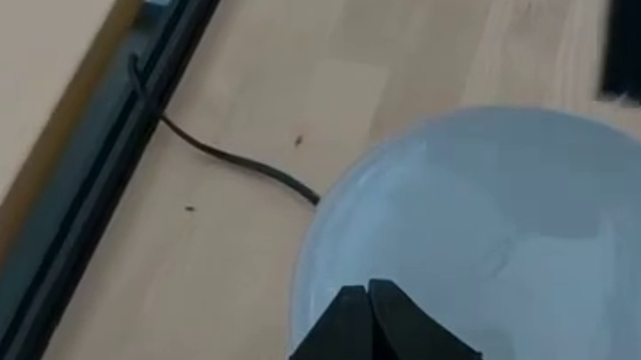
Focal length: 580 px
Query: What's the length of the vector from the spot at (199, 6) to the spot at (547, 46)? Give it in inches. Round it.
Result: ~9 inches.
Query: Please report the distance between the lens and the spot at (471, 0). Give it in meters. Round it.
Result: ~0.37 meters.
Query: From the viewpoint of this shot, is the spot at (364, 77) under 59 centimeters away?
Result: Yes.
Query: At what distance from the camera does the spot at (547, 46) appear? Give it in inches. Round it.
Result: ~14 inches.
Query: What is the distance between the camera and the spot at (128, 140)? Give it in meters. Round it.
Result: ~0.36 meters.
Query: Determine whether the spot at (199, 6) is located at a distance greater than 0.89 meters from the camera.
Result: No.
